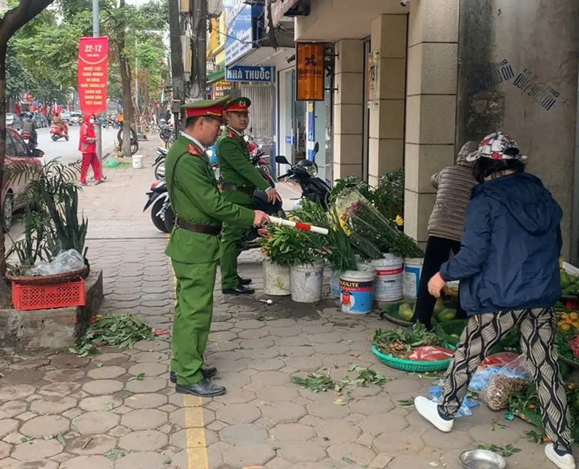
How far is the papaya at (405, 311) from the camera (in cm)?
555.9
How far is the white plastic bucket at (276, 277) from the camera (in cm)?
645.3
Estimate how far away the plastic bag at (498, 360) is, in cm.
431.2
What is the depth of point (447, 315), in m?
5.33
